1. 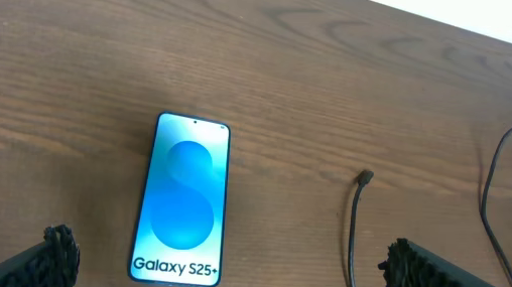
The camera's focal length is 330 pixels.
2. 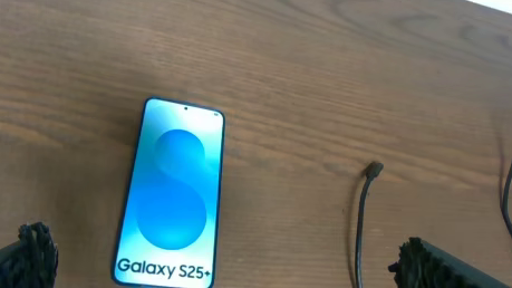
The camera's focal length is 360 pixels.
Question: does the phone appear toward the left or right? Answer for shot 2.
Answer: Left

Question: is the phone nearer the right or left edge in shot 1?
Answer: Left

